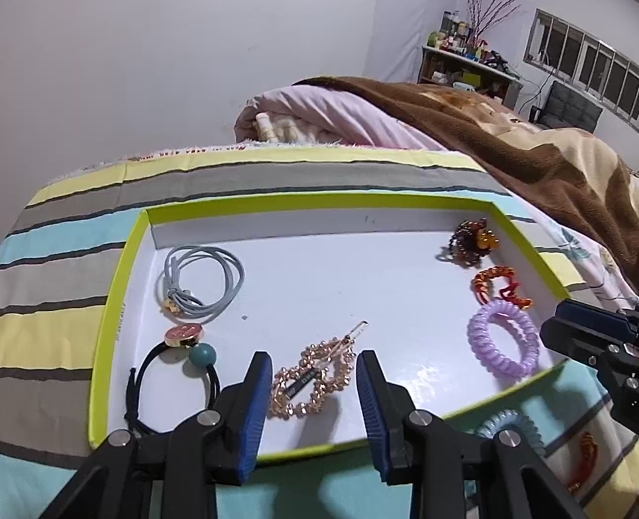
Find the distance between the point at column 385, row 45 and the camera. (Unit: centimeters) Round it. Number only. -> 155
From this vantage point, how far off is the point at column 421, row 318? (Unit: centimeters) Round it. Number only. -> 18
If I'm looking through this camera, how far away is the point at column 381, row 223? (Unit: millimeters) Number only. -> 228
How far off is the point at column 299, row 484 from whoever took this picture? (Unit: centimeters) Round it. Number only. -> 10
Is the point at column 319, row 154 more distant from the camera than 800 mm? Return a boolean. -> False
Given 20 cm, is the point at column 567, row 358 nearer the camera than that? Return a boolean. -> True
